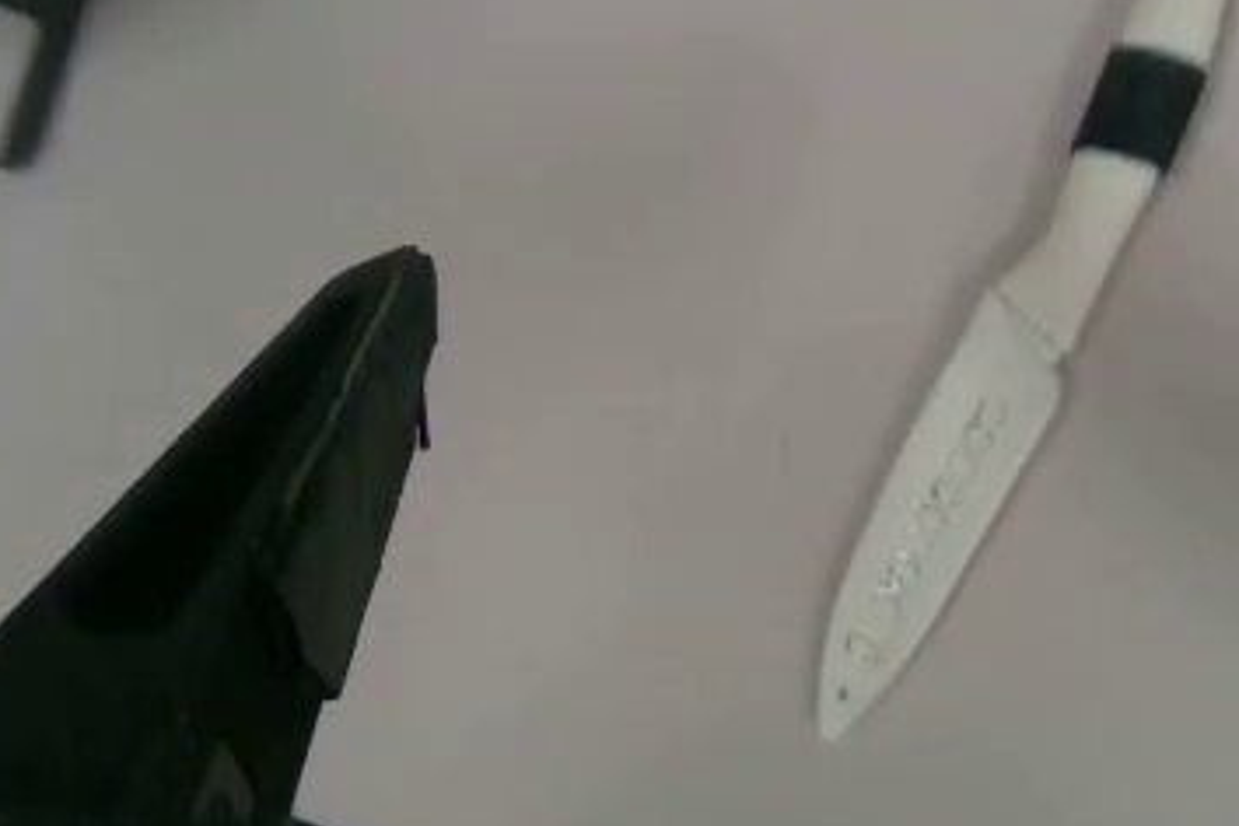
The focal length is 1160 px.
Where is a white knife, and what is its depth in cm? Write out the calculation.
Position in the image: (985, 414)
Endpoints: (974, 316), (1057, 360)
Size in pixels = √((1057 - 974)² + (360 - 316)²) = 94 px
Physical size ≈ 2.3 cm
Distance from the camera = focal length · physical size / size in pixels = 1160 · 2.3 / 94 = 28.4 cm
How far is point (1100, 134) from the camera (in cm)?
27.1
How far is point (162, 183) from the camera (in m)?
0.328
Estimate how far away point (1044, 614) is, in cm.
27.2
